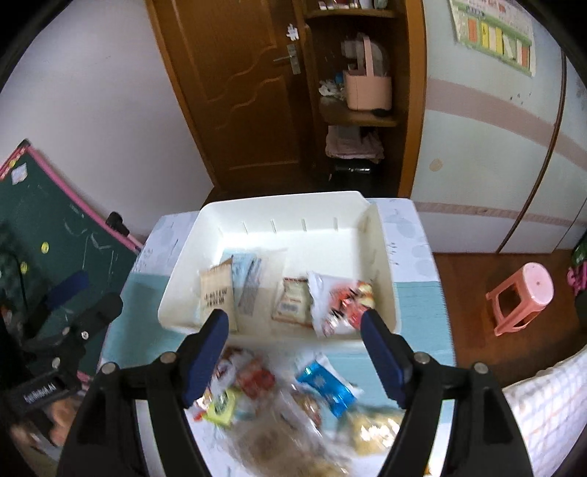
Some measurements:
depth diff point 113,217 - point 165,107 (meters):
-0.423
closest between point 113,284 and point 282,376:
point 282,376
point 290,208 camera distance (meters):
0.386
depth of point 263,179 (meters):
1.591
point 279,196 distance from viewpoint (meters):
0.367
